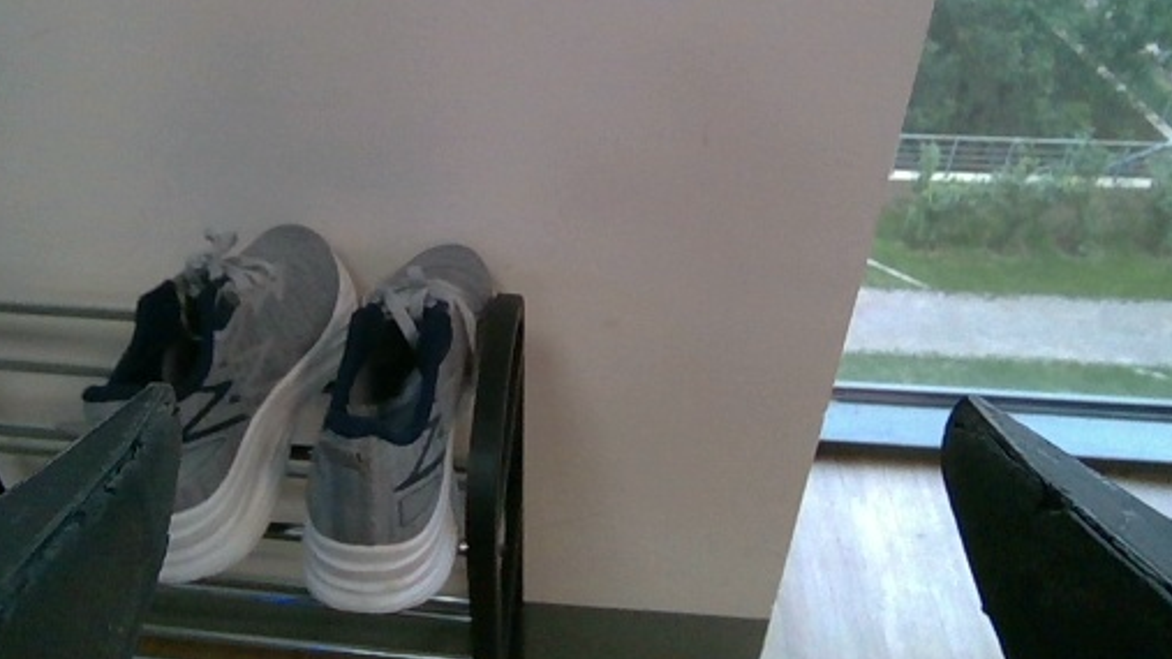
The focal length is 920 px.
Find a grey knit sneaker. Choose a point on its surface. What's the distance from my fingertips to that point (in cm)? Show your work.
Where the fingertips would meet: pixel (560, 418), depth ~ 10.0 cm
Grey knit sneaker: pixel (382, 523), depth ~ 47.7 cm
Ahead = object depth - fingertip depth = 47.7 - 10.0 = 37.7 cm
Right of the fingertips ~ -6.3 cm
Down from the fingertips ~ 13.9 cm
Total distance = sqrt(ahead**2 + right**2 + down**2) = sqrt(37.7**2 + (-6.3)**2 + 13.9**2) = 40.7 cm
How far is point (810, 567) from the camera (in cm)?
102.4
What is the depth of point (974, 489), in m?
0.093
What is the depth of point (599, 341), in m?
0.674
